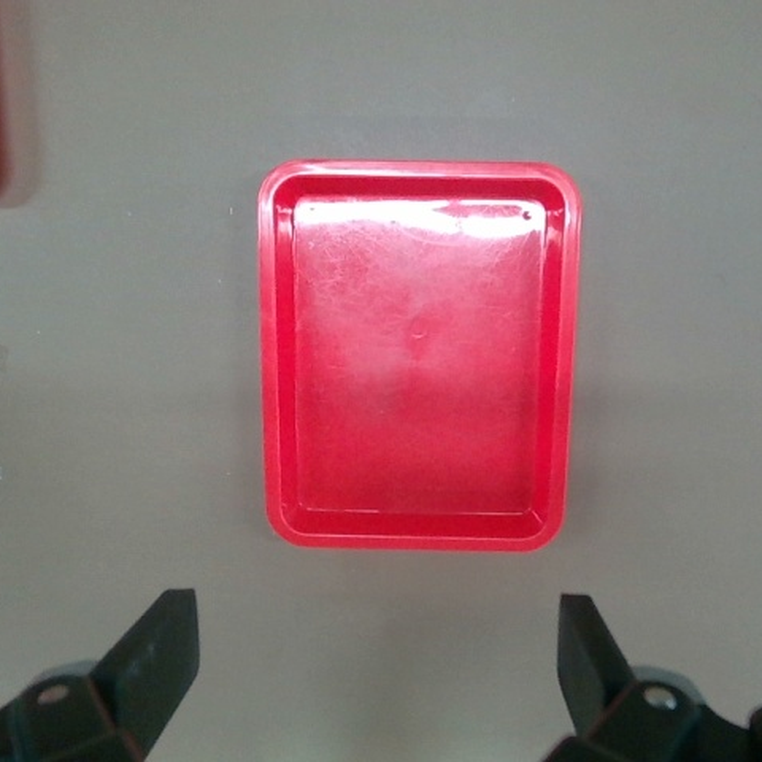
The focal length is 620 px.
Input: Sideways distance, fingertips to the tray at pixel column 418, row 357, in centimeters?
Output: Something like 0.9 centimetres right.
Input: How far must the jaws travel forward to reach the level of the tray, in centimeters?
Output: Still 39.3 centimetres.
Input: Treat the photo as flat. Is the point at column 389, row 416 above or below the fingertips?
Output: In the photo, the point at column 389, row 416 is above the fingertips.
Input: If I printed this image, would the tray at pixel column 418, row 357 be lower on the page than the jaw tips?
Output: No.
